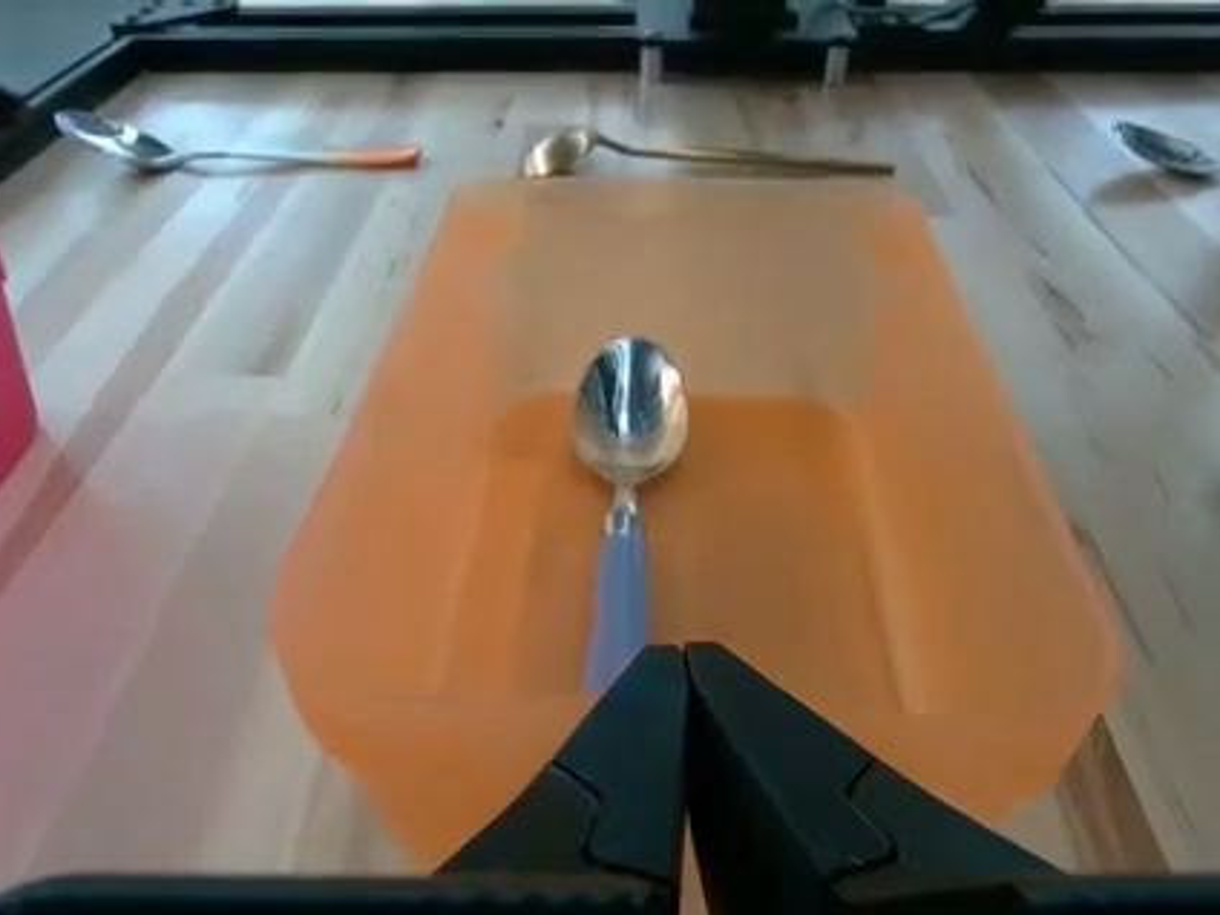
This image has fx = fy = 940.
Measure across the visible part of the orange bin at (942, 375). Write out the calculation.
Physical size ≈ 13.1 cm
Opposite edges: (298, 535), (1044, 477)
Size in pixels = √((1044 - 298)² + (535 - 477)²) = 748 px
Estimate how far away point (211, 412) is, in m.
0.30
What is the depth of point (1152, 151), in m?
0.44
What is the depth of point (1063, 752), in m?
0.13
